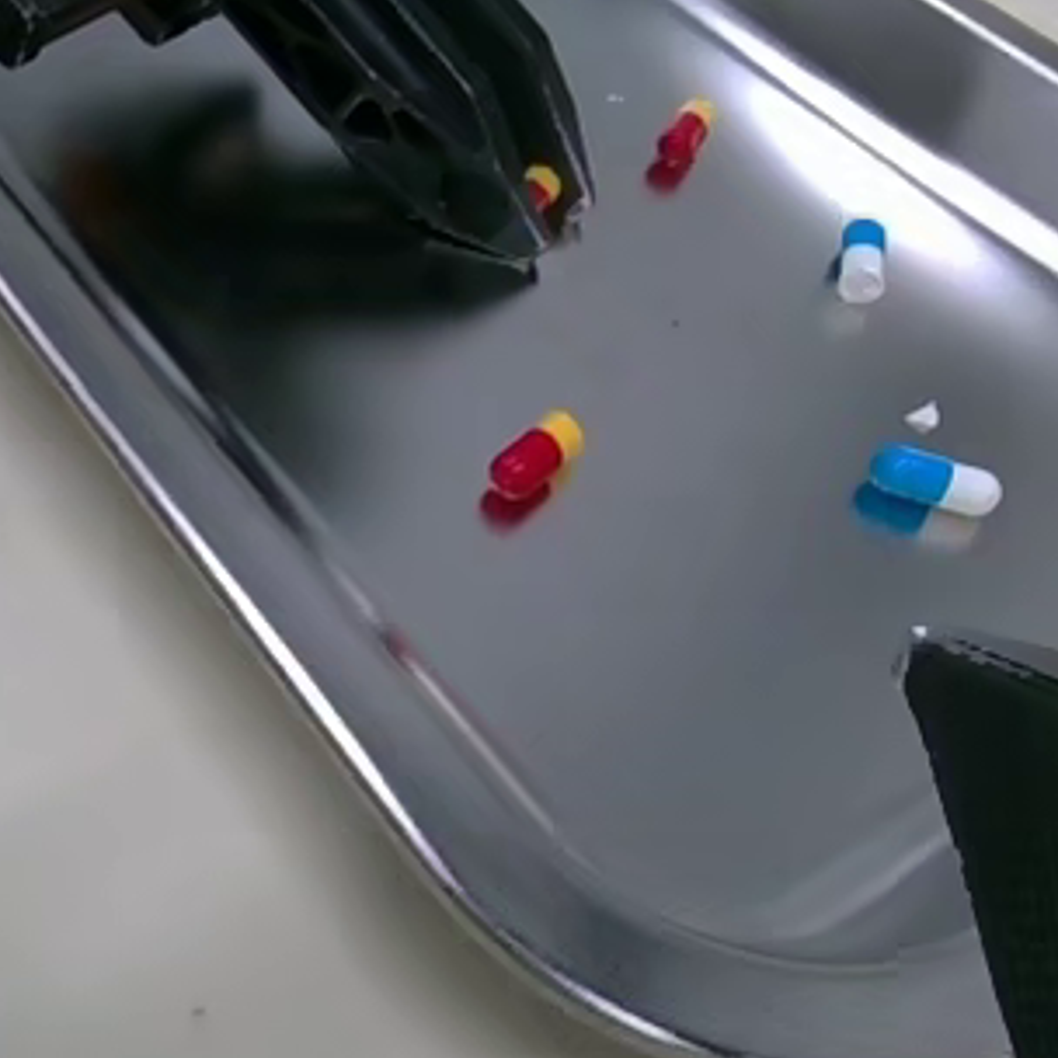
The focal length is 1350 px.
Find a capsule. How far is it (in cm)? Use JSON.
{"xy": [903, 468], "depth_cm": 20.5}
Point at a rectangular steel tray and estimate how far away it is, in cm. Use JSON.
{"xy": [614, 708], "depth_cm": 17.9}
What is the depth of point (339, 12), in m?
0.215
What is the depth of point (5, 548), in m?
0.181
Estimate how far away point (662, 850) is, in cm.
16.4
